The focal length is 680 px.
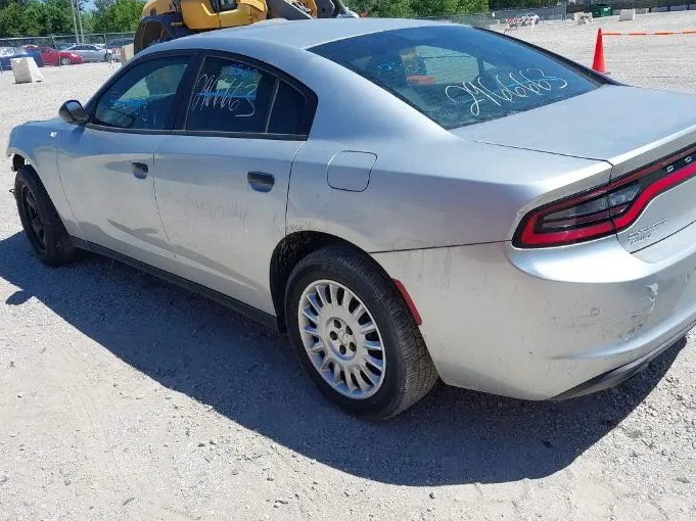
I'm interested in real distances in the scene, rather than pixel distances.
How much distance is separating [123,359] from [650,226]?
2758mm

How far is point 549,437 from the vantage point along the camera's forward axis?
278 cm

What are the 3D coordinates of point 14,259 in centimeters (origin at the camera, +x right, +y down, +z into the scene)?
(-265, -1, 544)

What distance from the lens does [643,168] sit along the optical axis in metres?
2.34

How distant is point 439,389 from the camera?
3182 mm

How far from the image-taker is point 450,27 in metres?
3.71

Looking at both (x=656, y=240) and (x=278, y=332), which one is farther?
(x=278, y=332)

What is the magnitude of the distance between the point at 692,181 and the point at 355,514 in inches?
71.0

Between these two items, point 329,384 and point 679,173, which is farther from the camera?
point 329,384

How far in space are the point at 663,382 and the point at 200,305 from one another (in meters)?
2.69

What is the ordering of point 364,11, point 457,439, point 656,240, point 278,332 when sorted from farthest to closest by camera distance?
point 364,11
point 278,332
point 457,439
point 656,240

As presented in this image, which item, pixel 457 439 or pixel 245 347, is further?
pixel 245 347

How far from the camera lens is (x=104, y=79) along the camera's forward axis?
24136 mm

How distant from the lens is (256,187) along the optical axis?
3046mm

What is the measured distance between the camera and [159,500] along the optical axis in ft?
8.75

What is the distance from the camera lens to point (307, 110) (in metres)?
2.97

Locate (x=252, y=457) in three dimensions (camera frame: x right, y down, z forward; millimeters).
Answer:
(-396, 820, 2858)

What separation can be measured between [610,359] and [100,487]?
2.03 meters

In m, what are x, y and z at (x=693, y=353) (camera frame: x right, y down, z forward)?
(1.66, 0.45, 3.23)

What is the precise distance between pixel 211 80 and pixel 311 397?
5.56 ft

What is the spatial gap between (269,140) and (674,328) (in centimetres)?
184

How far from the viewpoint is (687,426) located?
8.98 ft

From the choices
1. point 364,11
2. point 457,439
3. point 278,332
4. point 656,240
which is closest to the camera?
point 656,240
